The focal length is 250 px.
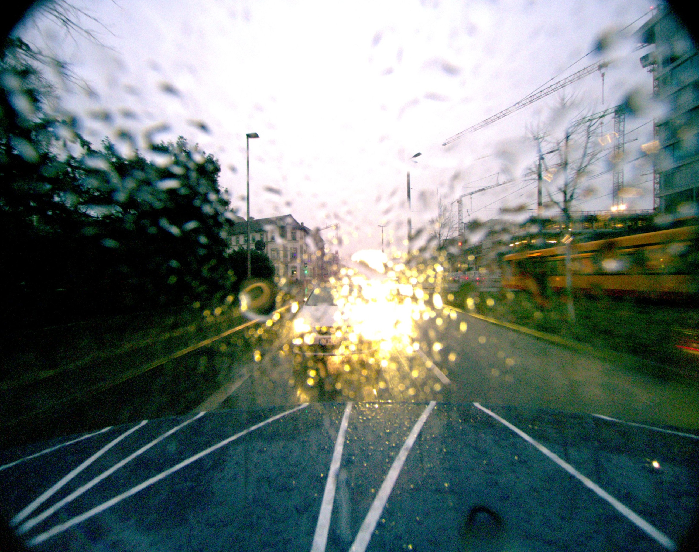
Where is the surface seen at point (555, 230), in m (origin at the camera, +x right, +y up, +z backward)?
(51.47, 12.26, -61.82)

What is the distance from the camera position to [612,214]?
202 feet

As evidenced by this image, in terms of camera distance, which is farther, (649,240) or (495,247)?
(495,247)

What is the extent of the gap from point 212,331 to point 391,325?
232 inches

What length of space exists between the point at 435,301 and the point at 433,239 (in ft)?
18.2

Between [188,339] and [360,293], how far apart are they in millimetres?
5012

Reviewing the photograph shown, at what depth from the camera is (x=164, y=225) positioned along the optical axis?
8353mm

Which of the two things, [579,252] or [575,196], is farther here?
[579,252]

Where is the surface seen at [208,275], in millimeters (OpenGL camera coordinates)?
(-6120, 142, -10531)

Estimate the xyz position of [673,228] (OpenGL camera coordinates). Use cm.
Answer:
(1244, 192, -946)

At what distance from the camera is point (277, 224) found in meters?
53.9

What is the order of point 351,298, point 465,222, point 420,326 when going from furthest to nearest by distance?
point 465,222
point 420,326
point 351,298

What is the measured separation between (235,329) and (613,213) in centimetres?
8839

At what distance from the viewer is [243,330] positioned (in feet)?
27.3

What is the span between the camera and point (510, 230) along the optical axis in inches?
3061

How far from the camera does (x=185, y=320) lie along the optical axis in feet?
22.5

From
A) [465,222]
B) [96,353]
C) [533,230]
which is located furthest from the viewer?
[533,230]

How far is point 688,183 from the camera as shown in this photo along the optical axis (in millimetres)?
29102

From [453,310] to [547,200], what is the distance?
210 inches

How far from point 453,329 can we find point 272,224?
54.0 meters

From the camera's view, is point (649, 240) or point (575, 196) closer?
point (575, 196)

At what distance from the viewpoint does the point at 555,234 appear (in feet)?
210

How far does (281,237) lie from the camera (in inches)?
2026
